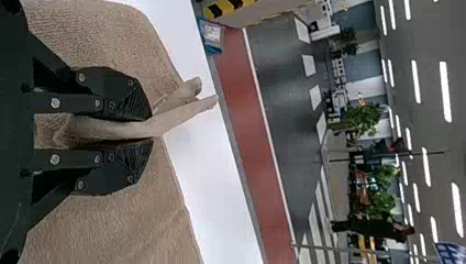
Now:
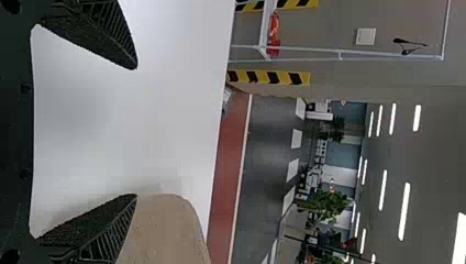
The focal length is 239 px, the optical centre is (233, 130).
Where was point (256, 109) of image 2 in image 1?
[257, 46]
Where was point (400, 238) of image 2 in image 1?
[448, 120]
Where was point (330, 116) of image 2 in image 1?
[336, 28]
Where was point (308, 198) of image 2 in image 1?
[341, 119]
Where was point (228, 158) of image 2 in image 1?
[245, 101]
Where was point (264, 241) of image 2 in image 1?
[310, 172]
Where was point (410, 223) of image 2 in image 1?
[456, 102]
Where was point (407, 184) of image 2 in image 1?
[441, 63]
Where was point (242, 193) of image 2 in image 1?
[272, 131]
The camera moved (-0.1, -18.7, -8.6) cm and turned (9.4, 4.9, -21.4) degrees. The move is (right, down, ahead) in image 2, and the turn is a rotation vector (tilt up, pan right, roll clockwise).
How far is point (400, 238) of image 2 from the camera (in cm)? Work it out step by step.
In image 1: (448, 120)
Lens distortion: small
Without the rotation = (448, 120) rotated by (-9.4, -4.9, 21.4) degrees = (402, 231)
Shift in y = 231 - 238 = -7 px, too small to triangulate
Depth by eye: about 509.5 cm
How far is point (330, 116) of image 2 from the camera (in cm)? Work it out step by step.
In image 1: (336, 28)
Lens distortion: small
Without the rotation = (336, 28) rotated by (-9.4, -4.9, 21.4) degrees = (330, 110)
Shift in y = 110 - 116 = -6 px, too small to triangulate
Depth by eye: about 841.4 cm
